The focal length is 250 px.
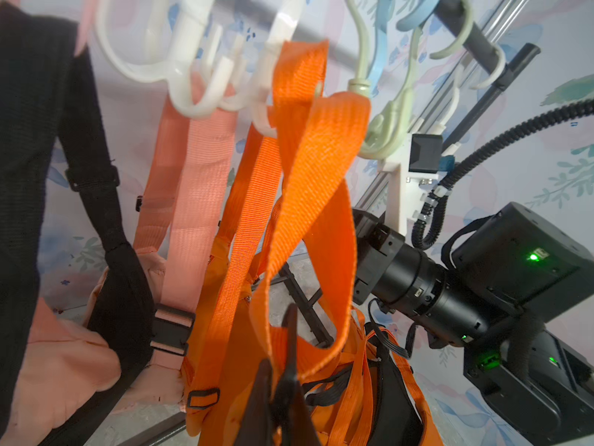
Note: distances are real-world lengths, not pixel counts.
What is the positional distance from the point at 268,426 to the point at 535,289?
0.221 metres

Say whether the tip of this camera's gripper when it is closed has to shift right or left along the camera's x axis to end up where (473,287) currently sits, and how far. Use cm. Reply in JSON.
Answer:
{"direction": "right", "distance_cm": 15.1}

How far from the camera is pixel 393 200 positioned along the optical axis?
239 mm

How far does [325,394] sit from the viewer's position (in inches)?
18.48

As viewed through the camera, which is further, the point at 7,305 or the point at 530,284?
the point at 530,284

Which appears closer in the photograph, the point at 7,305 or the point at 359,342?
the point at 7,305

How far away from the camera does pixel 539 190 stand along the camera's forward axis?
55.0cm

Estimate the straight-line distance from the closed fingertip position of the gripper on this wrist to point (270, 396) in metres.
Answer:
0.021

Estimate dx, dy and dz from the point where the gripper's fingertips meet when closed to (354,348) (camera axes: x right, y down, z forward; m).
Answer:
(0.143, 0.231, 0.513)

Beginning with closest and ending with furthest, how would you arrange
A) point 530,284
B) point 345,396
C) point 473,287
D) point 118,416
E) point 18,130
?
point 18,130 → point 530,284 → point 473,287 → point 118,416 → point 345,396

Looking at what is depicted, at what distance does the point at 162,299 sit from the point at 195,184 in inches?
5.71

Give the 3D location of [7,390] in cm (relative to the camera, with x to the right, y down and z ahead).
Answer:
(-14.8, 8.0, 11.3)

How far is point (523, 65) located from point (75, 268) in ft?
2.356

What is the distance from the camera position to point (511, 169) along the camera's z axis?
0.579 meters

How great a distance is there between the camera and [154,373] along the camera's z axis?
1.018ft

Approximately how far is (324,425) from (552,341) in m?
0.398

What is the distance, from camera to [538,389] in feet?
0.646

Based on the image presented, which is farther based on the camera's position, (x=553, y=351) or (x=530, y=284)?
(x=553, y=351)

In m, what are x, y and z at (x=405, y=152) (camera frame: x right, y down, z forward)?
(0.092, -0.056, 0.222)

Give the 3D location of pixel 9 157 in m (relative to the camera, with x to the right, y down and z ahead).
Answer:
(-0.117, -0.025, 0.092)

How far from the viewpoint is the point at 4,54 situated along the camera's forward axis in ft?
0.282

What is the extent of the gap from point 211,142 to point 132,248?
171 millimetres

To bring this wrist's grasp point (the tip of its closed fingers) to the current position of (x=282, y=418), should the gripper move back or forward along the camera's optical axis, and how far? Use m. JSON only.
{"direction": "back", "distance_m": 0.027}

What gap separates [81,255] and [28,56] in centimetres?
40.4

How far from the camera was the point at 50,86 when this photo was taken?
0.315 feet

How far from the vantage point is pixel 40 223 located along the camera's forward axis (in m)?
0.106

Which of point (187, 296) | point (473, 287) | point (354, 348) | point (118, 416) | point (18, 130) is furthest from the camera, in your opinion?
point (354, 348)
